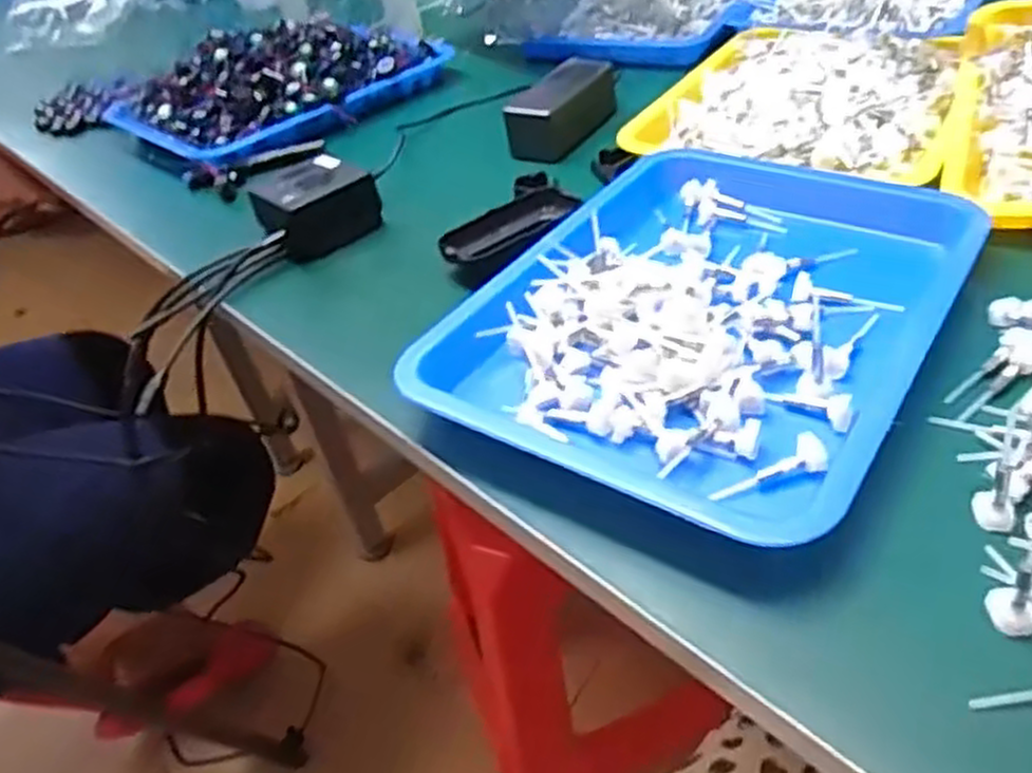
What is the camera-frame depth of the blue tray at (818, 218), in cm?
51.0
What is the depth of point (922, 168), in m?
0.703
